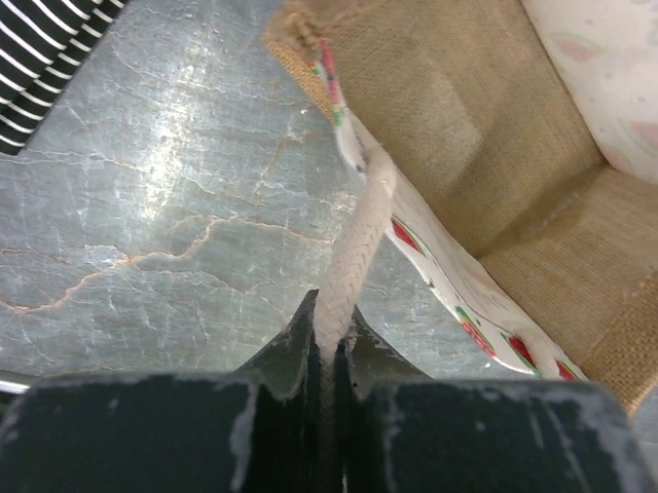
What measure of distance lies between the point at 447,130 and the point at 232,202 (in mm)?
140

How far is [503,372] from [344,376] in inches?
13.57

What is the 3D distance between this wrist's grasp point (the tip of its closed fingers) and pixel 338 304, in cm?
5.1

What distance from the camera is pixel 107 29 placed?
0.686 feet

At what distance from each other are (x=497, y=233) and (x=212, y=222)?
0.184 m

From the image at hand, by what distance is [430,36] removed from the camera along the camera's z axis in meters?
0.210

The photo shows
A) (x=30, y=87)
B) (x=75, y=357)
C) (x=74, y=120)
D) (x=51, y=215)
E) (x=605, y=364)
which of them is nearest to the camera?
(x=605, y=364)

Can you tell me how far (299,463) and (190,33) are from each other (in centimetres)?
22.6

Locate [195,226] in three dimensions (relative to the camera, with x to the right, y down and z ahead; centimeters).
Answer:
(-9.2, -1.3, 26.4)

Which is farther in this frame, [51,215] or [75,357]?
[75,357]

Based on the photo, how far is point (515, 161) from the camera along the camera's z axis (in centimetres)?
24.3

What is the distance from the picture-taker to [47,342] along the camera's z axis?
28.6 centimetres

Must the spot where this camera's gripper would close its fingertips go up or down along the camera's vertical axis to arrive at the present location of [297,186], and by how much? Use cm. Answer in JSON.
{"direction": "up", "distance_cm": 5.8}

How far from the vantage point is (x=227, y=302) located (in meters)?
0.293

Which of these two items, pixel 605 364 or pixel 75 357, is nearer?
pixel 605 364

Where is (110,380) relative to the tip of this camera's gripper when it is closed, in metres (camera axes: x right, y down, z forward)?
(-0.017, -0.007, -0.114)

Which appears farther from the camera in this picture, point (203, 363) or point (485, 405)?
point (203, 363)

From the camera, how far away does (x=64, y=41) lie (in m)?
0.186

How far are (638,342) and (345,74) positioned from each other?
0.645 ft

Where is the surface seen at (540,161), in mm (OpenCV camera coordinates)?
(124, -51, 242)

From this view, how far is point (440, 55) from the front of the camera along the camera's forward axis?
21.4 centimetres

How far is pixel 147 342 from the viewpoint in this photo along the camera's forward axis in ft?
0.978

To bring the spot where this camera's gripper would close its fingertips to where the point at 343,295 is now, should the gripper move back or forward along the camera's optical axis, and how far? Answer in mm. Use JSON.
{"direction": "back", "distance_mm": 51}

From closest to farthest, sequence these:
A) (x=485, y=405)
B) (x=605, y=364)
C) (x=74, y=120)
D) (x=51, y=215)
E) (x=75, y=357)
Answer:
(x=485, y=405)
(x=605, y=364)
(x=74, y=120)
(x=51, y=215)
(x=75, y=357)

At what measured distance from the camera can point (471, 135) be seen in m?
0.235

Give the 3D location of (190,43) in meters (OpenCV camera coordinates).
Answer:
(-0.079, -0.111, 0.218)

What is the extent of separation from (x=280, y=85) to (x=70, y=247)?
0.170m
